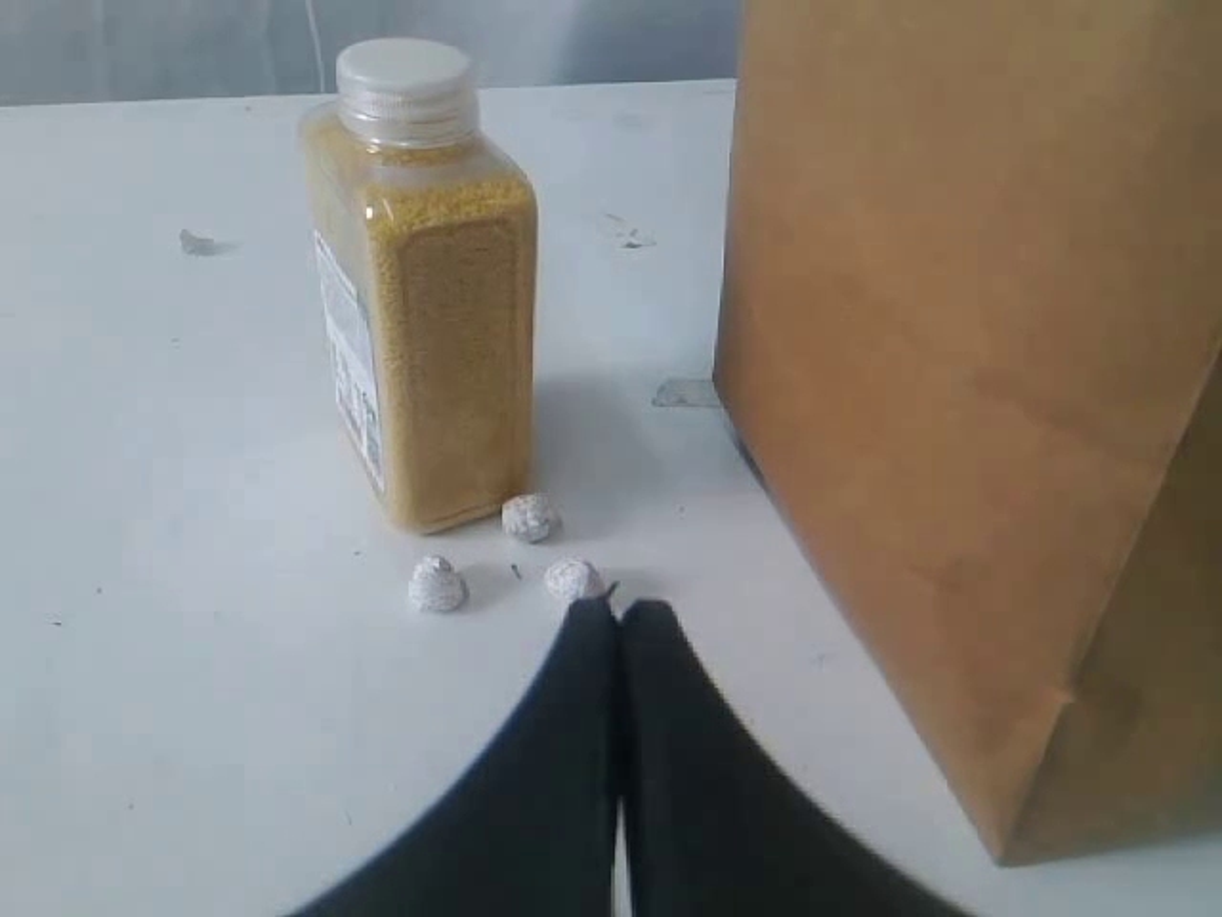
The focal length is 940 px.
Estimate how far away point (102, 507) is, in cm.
33.2
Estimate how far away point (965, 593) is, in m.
0.236
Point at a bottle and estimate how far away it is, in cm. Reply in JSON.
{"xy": [422, 209], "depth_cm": 26.5}
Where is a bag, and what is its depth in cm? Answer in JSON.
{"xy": [969, 377], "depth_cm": 21.2}
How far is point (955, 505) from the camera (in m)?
0.230
